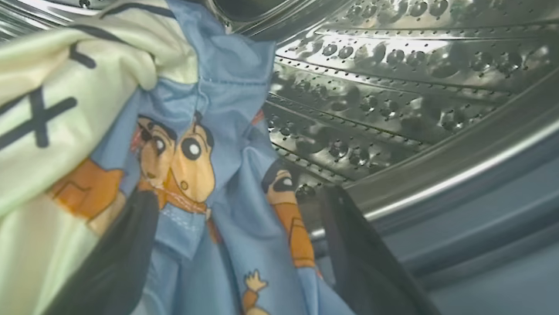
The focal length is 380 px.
Prompt: Need to know how much deeper the spot at column 407, row 90 is than the spot at column 526, row 36. In cm, please. Spell it out.
Response: five centimetres

Prompt: What is the distance between the camera and the spot at column 203, row 80 in cm? Spell it out.
Response: fourteen centimetres

Prompt: I'd like the distance from the camera to the clothes @ column 188, row 169. In cm, please. Spell it out.
Response: thirteen centimetres

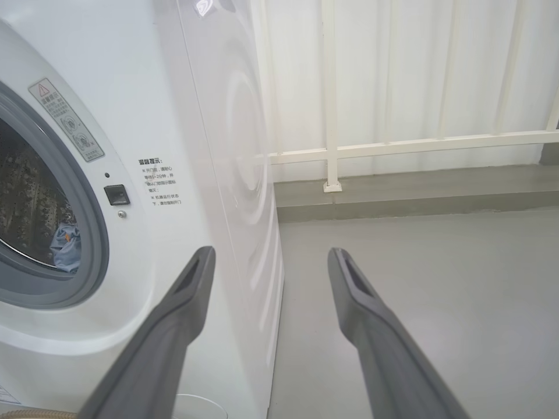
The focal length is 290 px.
Prompt: What is the distance between the camera and the spot at column 131, row 59 in cm? Spell it out.
Response: twenty-two centimetres

Prompt: I'd like the distance from the camera to the spot at column 541, row 161. In cm, please. Spell it out.
Response: one hundred twenty-one centimetres

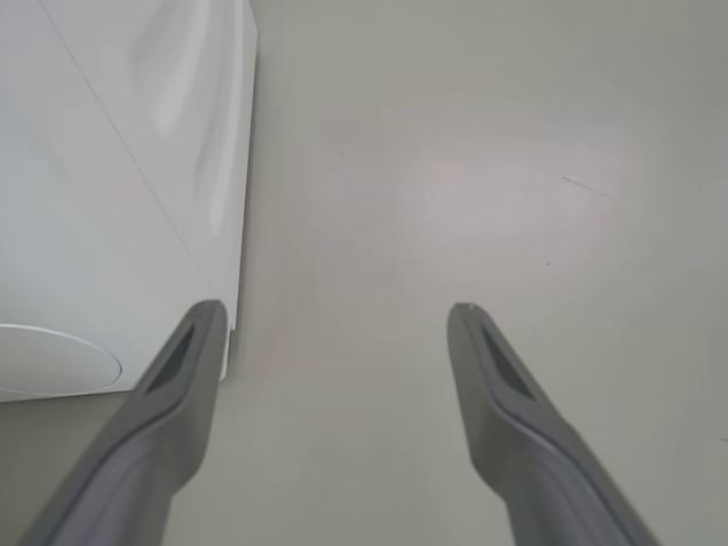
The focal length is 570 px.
Prompt: What is the distance between the camera and the spot at column 190, row 29 in cm? Spell it out.
Response: thirty-nine centimetres

Prompt: I'd like the distance from the camera to the round white cap @ column 25, row 358. In cm, please. Spell it out.
Response: thirty-three centimetres

